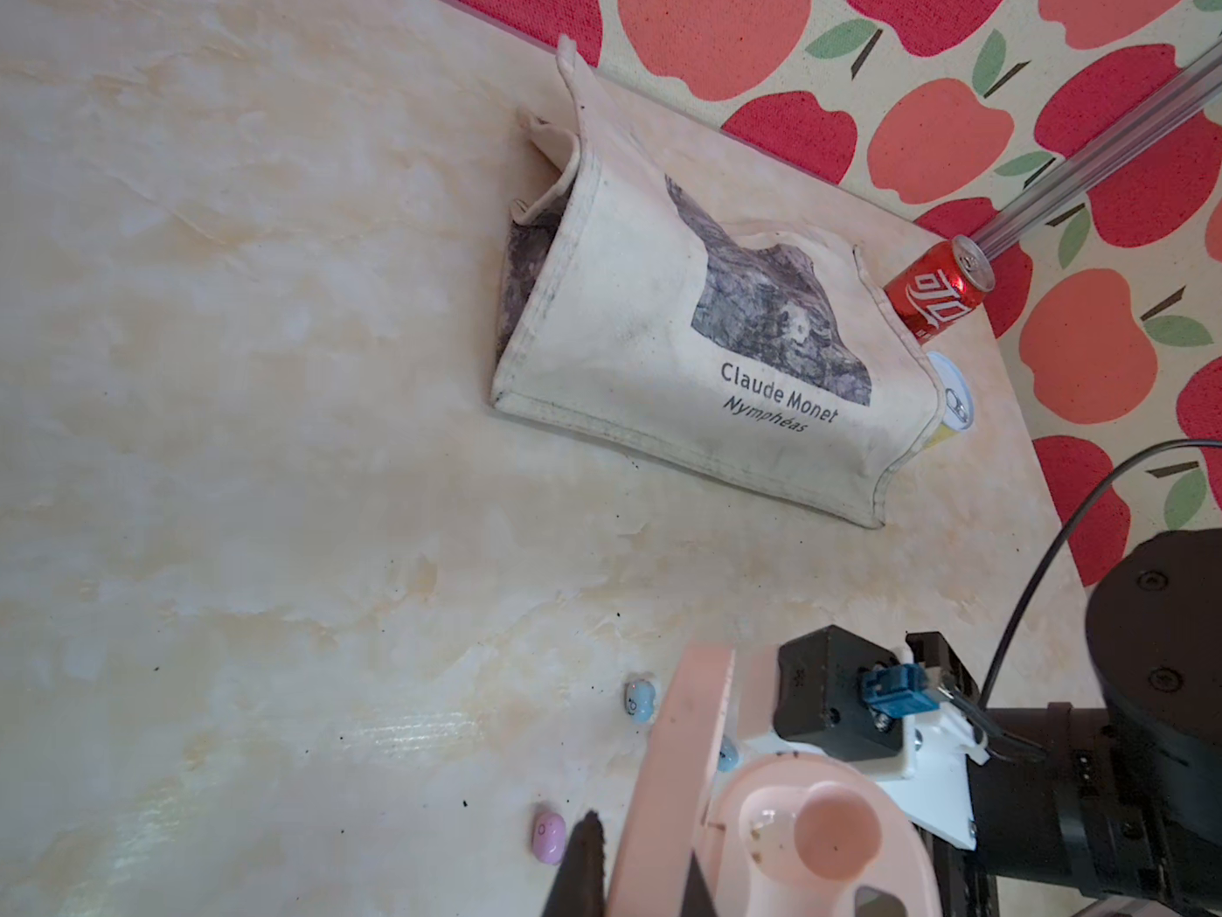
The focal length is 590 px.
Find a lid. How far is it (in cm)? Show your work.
Position in the image: (968, 254)
Opposite edges: (953, 238), (994, 287)
Apparent size = √((994 − 953)² + (287 − 238)²) = 64 px
Physical size ≈ 5.5 cm
Distance = focal length × physical size / apparent size = 590 × 5.5 / 64 = 50.7 cm
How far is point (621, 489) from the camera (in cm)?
39.3
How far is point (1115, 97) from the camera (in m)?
0.687
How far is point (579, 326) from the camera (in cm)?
33.7
